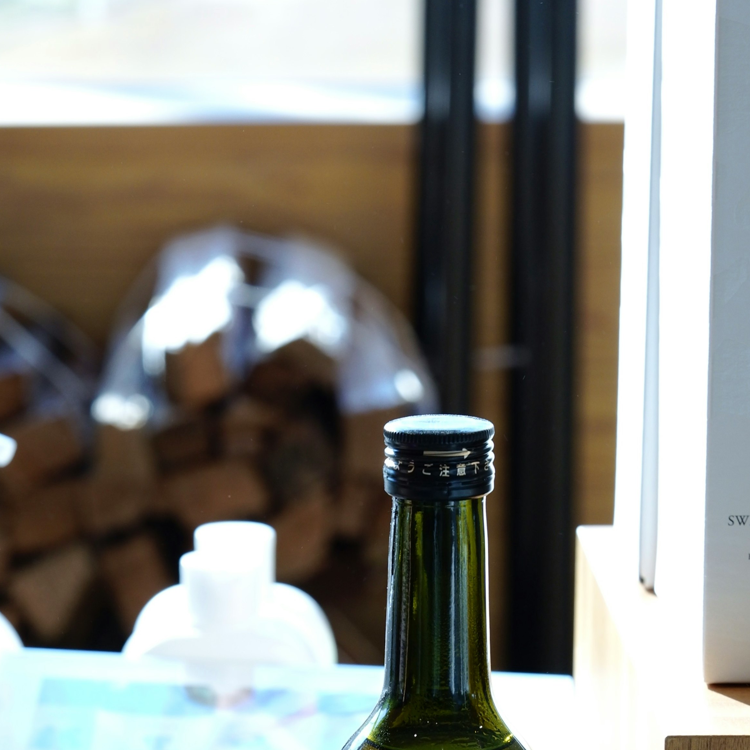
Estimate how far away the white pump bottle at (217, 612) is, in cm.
151.2
